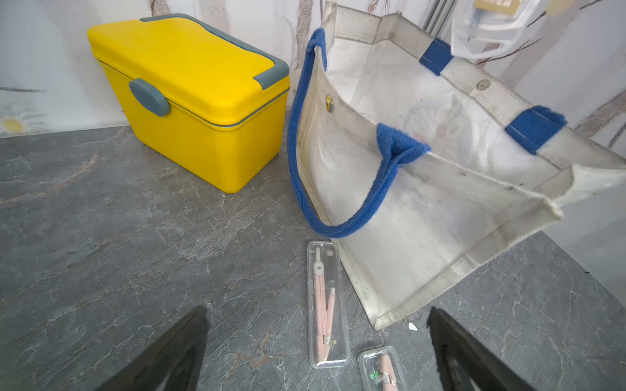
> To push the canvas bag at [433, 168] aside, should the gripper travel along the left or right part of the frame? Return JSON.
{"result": "right"}
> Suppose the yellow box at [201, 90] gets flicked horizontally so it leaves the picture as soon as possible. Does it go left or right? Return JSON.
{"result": "left"}
